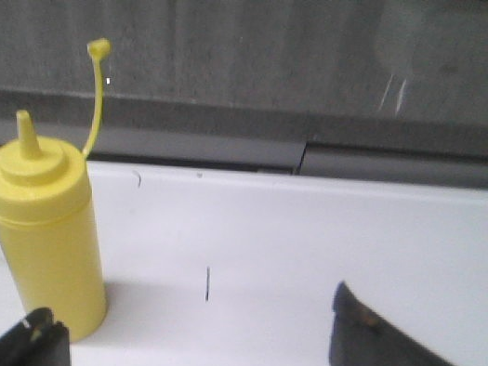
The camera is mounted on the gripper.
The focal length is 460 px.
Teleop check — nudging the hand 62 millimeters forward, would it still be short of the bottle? yes
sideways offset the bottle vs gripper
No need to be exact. 89 millimeters left
